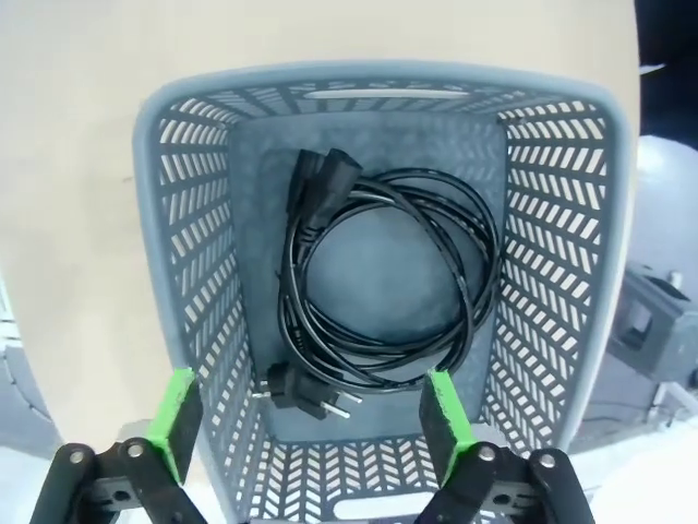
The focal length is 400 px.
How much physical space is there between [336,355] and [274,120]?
16.5cm

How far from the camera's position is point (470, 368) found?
328 mm

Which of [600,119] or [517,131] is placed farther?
[517,131]

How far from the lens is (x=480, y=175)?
273 mm

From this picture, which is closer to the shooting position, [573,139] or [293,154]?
[573,139]

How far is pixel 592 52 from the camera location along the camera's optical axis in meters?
0.246

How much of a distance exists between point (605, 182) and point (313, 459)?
1.012 feet

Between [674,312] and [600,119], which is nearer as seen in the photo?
[600,119]

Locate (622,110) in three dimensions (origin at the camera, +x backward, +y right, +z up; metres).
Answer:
(-0.146, 0.130, 0.077)

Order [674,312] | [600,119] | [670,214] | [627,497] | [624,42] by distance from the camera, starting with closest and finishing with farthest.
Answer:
[600,119] → [624,42] → [627,497] → [674,312] → [670,214]

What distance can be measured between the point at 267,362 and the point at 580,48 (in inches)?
14.32

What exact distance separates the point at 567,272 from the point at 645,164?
1363 mm

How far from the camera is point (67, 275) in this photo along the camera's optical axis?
282 mm

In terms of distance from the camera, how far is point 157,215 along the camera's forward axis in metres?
0.152

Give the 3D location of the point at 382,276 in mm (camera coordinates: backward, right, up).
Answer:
(-295, 25, -3)

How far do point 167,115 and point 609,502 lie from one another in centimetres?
70.9

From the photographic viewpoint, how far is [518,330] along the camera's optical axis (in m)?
0.273

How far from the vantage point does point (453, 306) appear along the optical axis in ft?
1.005

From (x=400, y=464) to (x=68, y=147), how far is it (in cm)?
38.2

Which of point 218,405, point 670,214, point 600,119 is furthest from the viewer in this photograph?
point 670,214

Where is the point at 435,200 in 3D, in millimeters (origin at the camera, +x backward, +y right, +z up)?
(-268, 60, 50)

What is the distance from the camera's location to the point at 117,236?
275mm

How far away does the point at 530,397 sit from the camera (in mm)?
253
